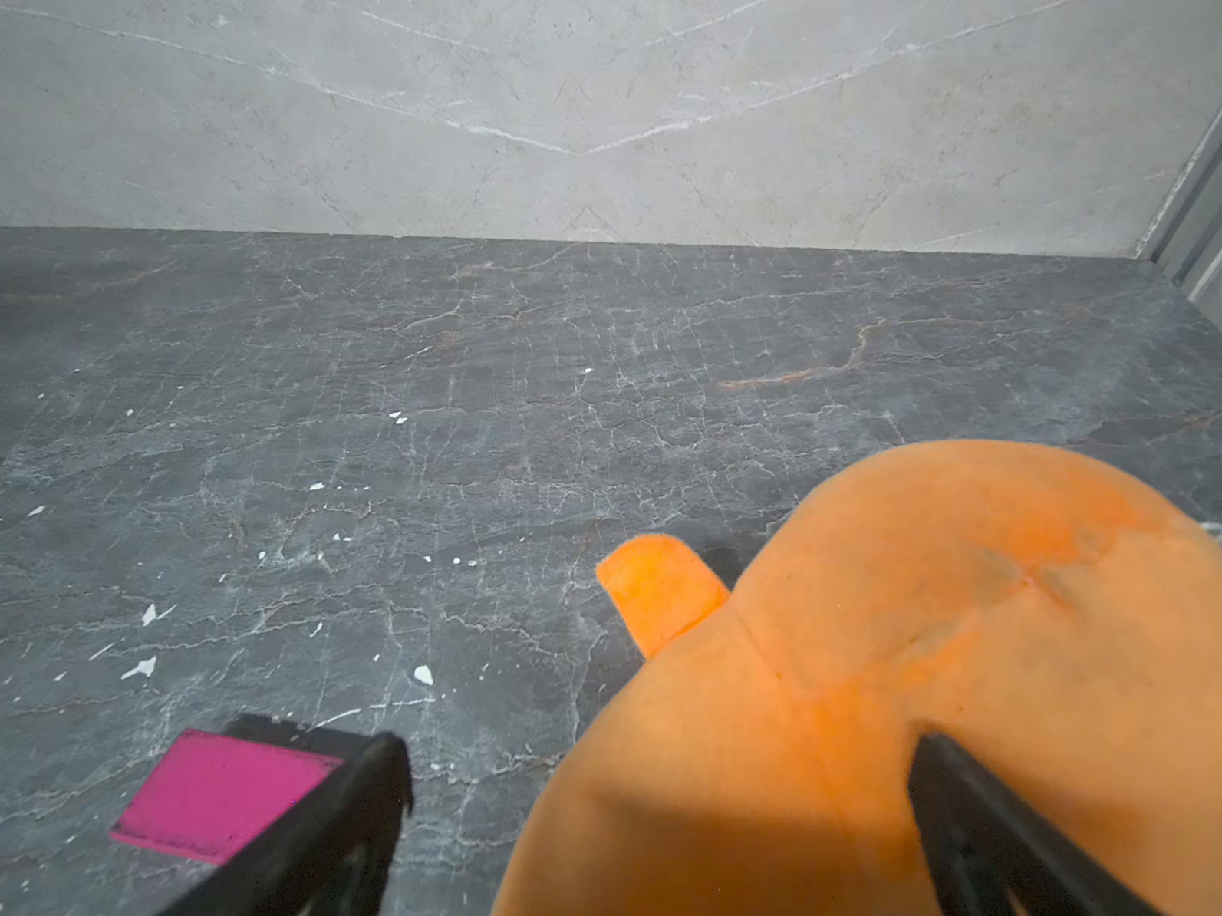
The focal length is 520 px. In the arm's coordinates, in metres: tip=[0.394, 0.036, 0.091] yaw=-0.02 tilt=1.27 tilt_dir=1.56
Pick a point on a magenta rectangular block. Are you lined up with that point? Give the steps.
Magenta rectangular block: at (222, 784)
Spot straight below the gripper: (682, 859)
Gap right in the image ≈ -0.137 m
Gap up in the image ≈ 0.013 m
Image right, in the arm's axes = (cos(yaw), sin(yaw)) = (cos(-0.02), sin(-0.02)) = (1.000, -0.020)
Image up, in the arm's axes = (-sin(yaw), cos(yaw)) = (0.020, 1.000)
Move = gap right × image right + gap up × image up = -0.137 × (1.000, -0.020) + 0.013 × (0.020, 1.000) = (-0.137, 0.016) m
Goal = tip + move = (0.394, 0.036) + (-0.137, 0.016) = (0.257, 0.052) m
Length of the move = √((-0.137)² + 0.016²) = 0.138 m
Lined up (within 0.02 m)? 0.138 ≥ 0.02, so no
